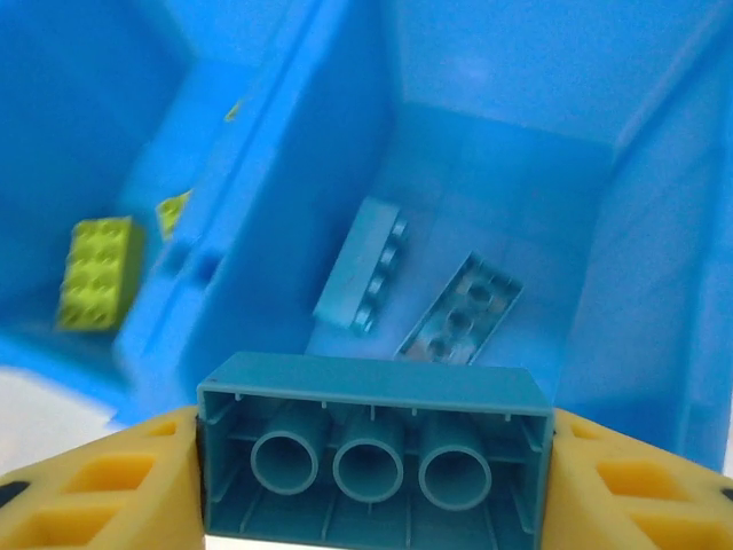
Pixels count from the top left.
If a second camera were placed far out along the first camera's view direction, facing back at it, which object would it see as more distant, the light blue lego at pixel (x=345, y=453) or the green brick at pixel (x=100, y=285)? The light blue lego
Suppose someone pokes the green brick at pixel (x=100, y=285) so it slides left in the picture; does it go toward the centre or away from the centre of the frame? Away from the centre
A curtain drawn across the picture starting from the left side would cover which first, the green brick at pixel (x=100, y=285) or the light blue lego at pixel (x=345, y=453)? The green brick
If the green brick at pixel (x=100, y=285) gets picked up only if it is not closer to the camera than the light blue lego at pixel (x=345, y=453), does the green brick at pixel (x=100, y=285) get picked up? Yes
